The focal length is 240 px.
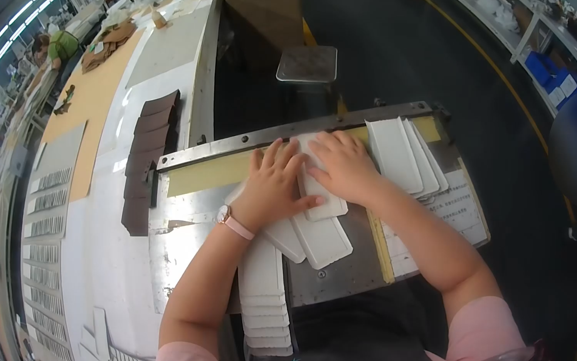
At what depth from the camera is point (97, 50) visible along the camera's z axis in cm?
94.2

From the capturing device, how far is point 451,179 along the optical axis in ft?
1.193

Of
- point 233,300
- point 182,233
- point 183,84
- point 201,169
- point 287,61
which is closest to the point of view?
point 233,300

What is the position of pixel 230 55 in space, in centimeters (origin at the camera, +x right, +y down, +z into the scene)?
(-46.3, -96.7, 163.9)

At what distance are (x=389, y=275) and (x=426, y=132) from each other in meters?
0.281

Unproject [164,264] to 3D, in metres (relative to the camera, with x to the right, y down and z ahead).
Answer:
(-0.228, 0.154, 0.372)

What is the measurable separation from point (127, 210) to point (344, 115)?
60.4 cm

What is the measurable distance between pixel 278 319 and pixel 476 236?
1.184ft

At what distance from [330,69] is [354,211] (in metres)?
0.911

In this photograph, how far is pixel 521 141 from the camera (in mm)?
1210

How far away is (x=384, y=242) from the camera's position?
342 mm

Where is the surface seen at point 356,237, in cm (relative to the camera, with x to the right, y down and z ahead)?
(10.6, 8.9, 35.3)

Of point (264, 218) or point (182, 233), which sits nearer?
point (264, 218)

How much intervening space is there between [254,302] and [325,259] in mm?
127

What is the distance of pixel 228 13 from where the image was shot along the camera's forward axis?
127.8cm

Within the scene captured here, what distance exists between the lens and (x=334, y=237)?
35.6 centimetres

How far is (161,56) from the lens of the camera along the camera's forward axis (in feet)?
2.724

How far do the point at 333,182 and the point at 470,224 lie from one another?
268 mm

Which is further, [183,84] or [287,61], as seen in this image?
[287,61]

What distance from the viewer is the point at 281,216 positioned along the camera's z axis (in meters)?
0.351

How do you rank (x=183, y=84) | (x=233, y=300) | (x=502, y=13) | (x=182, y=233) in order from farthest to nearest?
(x=502, y=13) → (x=183, y=84) → (x=182, y=233) → (x=233, y=300)

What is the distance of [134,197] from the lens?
0.548m
